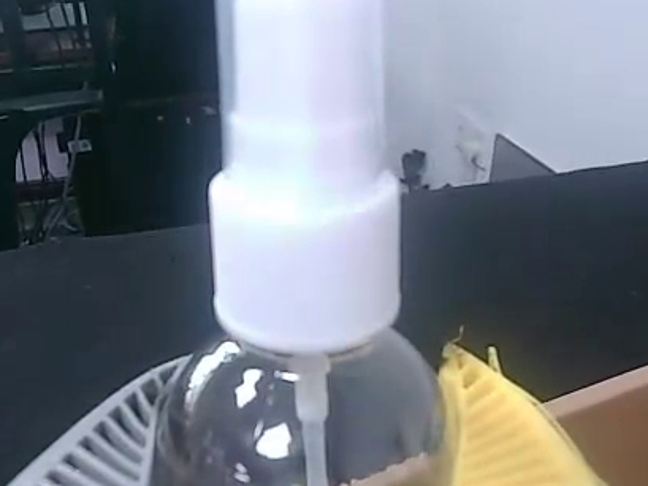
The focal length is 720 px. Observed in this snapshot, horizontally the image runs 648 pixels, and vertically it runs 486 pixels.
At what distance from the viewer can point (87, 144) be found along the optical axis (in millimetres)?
1255

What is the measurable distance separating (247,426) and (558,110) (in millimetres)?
1260

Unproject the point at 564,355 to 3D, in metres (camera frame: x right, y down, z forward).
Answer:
(0.099, 0.046, 0.299)

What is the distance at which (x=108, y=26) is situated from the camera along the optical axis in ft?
3.21

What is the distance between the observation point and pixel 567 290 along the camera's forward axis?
340 millimetres

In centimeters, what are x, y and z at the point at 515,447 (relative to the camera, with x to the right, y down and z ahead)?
(2.6, 2.8, 9.9)

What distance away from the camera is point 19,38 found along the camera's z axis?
94.1cm

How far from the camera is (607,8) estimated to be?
110.5 centimetres

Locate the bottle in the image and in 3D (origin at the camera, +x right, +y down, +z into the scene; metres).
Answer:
(290, 425), at (-0.004, 0.024, 0.095)

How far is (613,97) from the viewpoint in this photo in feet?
3.69

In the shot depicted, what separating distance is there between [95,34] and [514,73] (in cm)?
77.3

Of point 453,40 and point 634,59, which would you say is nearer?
point 634,59

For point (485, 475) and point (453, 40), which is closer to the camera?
point (485, 475)

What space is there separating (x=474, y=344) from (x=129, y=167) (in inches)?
44.04

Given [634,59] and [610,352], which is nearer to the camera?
[610,352]

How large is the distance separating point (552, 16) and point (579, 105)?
0.524 feet

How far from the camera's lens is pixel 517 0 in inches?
51.67

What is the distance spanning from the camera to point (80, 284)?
1.086 ft
